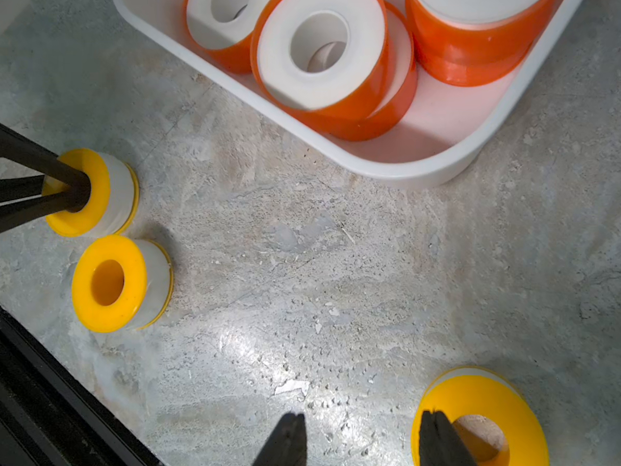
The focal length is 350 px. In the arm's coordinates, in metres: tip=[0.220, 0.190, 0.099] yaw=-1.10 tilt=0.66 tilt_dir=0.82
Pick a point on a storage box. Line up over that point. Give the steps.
Storage box: pixel (395, 168)
Going straight down, the gripper lands at: (402, 362)
Offset right in the picture: about 0.007 m
Offset up in the picture: about 0.080 m
Picture right, in the arm's axes = (cos(yaw), sin(yaw)) = (cos(-1.10), sin(-1.10)) = (0.454, -0.891)
Picture up, in the arm's axes = (-sin(yaw), cos(yaw)) = (0.891, 0.454)
Move = offset right * picture right + offset up * picture up = 0.007 * (0.454, -0.891) + 0.080 * (0.891, 0.454) = (0.074, 0.030) m
New position = tip + move = (0.220, 0.190) + (0.074, 0.030) = (0.294, 0.220) m
Length of the move = sqrt(0.074^2 + 0.030^2) = 0.080 m
Lined up to begin with (within 0.02 m)? 0.080 >= 0.02, so no
